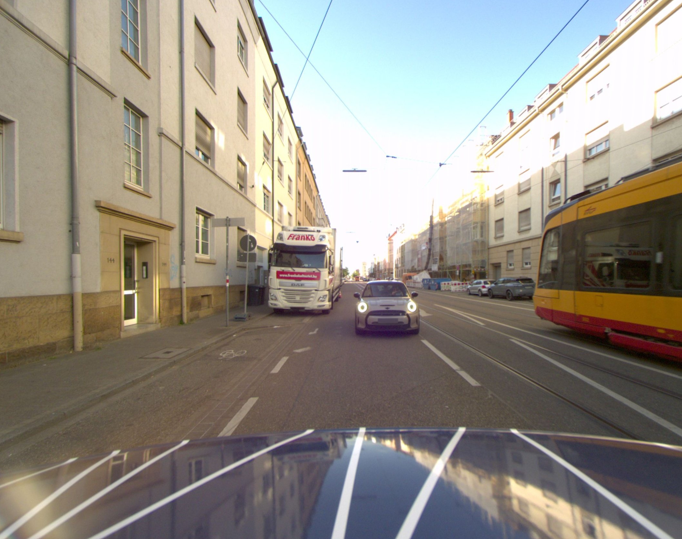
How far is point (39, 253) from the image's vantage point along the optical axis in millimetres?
5444

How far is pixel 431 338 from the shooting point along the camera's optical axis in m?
7.78

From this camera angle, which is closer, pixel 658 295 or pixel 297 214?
pixel 658 295

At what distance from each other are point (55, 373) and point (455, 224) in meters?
36.0

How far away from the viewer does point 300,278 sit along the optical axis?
37.8 feet

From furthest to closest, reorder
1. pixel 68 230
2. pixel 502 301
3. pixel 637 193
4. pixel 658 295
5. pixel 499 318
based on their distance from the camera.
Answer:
pixel 502 301
pixel 499 318
pixel 68 230
pixel 637 193
pixel 658 295

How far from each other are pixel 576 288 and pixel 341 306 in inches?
478

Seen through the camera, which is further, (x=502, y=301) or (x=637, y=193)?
(x=502, y=301)

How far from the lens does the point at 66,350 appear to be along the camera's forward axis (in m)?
5.80

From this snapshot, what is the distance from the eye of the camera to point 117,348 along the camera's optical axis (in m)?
6.78

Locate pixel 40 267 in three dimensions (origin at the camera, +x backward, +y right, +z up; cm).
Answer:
(-545, -508, 2)

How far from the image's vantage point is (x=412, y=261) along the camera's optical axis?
197ft

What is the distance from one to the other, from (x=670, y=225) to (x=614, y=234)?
3.55 ft

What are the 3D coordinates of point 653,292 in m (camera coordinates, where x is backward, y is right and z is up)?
(-4.45, 5.17, -0.39)

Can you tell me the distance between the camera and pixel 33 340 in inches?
207

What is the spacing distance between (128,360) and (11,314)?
1750 mm

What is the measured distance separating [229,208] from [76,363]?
8848mm

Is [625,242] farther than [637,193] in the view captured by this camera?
Yes

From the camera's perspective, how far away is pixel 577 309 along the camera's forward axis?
613 cm

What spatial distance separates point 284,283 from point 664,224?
10409 millimetres

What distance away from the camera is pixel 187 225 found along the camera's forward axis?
32.9 ft

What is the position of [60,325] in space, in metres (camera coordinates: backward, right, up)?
(-5.70, -5.01, -1.02)

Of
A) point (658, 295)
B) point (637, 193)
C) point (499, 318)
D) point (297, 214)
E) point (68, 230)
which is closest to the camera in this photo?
point (658, 295)
